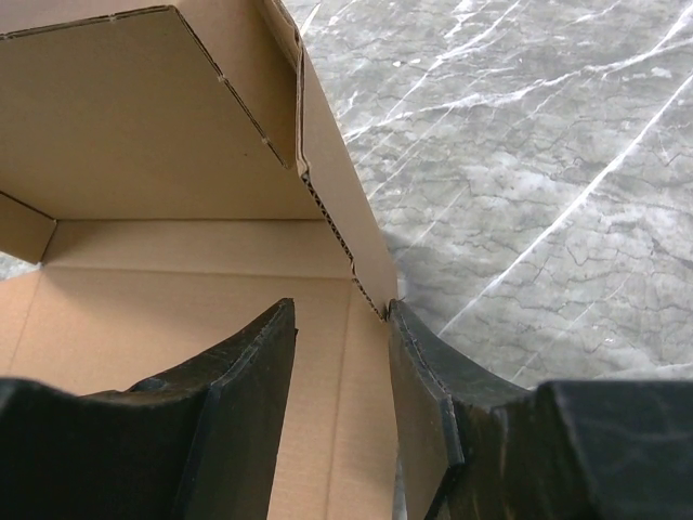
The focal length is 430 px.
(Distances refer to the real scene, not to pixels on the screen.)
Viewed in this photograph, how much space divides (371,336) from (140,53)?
0.14m

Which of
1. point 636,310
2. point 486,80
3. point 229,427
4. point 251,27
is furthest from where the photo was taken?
point 486,80

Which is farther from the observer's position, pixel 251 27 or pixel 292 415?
pixel 292 415

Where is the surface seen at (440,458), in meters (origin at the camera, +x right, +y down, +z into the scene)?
(0.012, 0.028, 0.059)

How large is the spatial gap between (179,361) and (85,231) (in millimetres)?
107

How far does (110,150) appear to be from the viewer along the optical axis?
0.17m

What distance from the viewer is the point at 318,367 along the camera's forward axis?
19.8cm

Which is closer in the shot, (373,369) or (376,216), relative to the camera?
(373,369)

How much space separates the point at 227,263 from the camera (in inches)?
8.88

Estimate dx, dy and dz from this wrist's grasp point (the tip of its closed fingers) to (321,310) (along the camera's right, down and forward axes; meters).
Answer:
(-0.011, 0.007, 0.057)

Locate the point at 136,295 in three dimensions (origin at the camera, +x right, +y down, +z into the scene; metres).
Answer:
(-0.120, 0.021, 0.233)

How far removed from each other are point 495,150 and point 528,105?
0.03 metres

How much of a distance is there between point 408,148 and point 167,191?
0.400 feet

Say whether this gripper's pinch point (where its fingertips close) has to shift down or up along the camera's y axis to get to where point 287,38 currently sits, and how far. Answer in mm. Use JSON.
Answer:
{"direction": "up", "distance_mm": 73}

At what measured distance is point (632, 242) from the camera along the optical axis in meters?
0.18

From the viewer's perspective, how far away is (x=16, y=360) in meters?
0.24

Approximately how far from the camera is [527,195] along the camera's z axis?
0.659 feet

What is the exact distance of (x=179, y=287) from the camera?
22.8cm

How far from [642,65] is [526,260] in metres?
0.12

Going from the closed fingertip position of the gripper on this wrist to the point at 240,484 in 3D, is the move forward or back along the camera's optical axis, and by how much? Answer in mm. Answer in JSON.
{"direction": "back", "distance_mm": 64}

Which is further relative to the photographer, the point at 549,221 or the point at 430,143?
the point at 430,143

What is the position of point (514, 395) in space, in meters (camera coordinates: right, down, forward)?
(0.026, 0.022, 0.069)

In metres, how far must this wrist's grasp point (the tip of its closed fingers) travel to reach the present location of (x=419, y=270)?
0.06

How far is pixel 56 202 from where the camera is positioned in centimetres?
23.1

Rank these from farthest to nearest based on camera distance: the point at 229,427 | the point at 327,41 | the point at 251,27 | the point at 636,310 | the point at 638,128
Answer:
the point at 327,41
the point at 638,128
the point at 636,310
the point at 251,27
the point at 229,427

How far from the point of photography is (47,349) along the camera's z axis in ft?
0.77

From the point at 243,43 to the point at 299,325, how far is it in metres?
0.13
